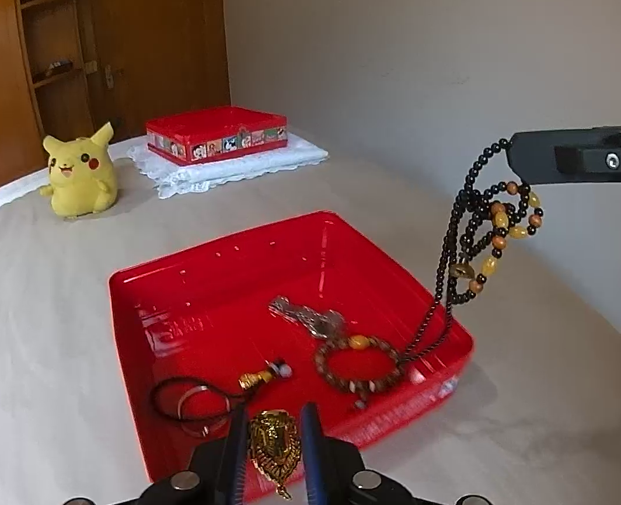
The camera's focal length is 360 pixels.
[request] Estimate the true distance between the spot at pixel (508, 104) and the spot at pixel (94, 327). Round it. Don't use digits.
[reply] One hundred sixteen centimetres.
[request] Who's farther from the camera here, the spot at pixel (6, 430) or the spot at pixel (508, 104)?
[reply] The spot at pixel (508, 104).
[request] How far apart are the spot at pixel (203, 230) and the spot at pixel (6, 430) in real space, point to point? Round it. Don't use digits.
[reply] Thirty-six centimetres.
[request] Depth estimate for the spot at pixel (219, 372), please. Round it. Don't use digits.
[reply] Twenty-nine centimetres.
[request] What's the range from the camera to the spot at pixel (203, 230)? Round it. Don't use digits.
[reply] Forty-nine centimetres.
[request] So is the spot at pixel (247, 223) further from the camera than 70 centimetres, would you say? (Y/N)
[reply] N.
